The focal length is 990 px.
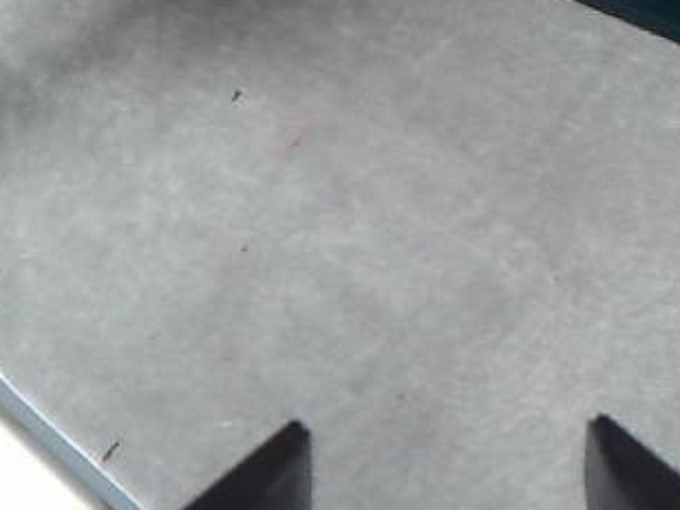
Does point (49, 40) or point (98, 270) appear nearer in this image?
point (98, 270)

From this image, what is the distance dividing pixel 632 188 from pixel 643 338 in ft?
0.18

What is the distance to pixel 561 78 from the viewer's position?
376mm

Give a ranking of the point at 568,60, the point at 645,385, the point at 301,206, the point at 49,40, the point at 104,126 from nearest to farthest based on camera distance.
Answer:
the point at 645,385
the point at 568,60
the point at 301,206
the point at 104,126
the point at 49,40

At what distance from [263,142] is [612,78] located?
14.8 cm

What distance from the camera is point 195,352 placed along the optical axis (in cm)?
39.7

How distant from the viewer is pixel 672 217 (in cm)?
33.6

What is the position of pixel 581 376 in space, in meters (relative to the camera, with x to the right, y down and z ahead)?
(0.080, 0.041, 0.327)

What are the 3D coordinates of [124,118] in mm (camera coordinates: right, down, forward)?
(-98, -63, 465)

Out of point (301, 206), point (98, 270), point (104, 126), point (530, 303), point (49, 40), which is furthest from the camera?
point (49, 40)

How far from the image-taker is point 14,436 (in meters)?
0.42

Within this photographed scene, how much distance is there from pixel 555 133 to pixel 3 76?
28.9 cm

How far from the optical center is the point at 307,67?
0.43 m

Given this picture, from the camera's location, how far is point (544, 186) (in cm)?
36.0

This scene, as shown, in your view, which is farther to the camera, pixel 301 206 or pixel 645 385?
pixel 301 206

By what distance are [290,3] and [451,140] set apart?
0.12 metres

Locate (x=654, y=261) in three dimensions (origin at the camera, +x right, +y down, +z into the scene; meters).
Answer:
(0.108, 0.002, 0.332)

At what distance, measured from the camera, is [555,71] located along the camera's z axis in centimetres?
37.9

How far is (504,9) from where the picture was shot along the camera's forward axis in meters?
0.40

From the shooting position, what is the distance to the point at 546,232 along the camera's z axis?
1.158ft

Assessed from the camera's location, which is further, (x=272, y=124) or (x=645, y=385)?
(x=272, y=124)

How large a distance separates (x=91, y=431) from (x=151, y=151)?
125mm
